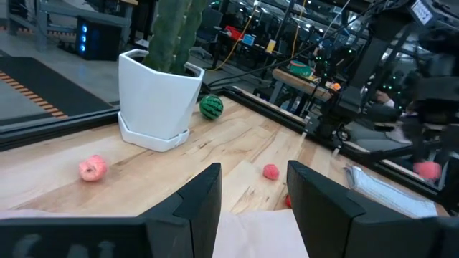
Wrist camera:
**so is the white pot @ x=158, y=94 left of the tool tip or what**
yep

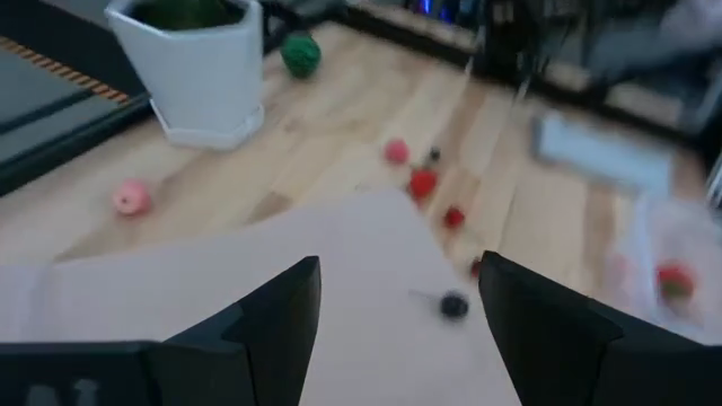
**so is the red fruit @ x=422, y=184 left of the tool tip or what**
nope

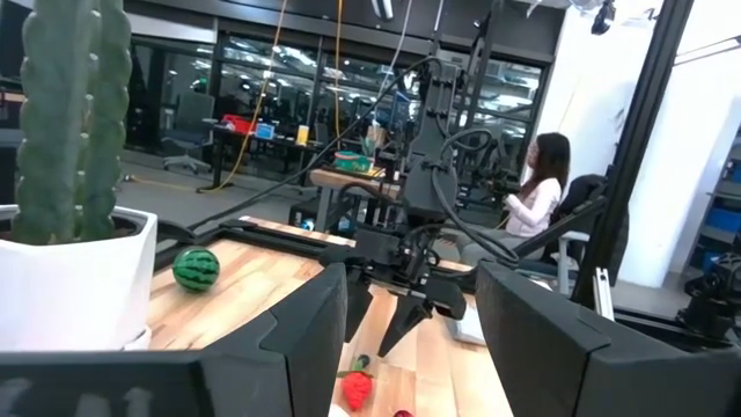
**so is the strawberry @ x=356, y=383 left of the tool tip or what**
yep

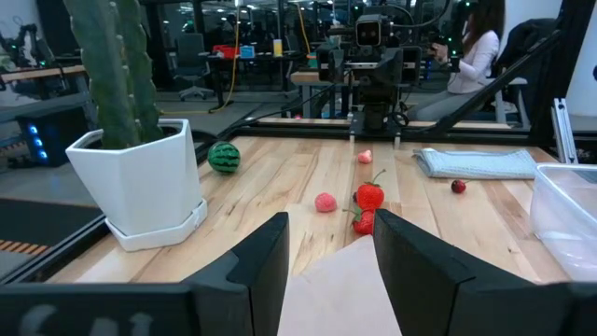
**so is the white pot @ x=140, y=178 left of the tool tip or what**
yep

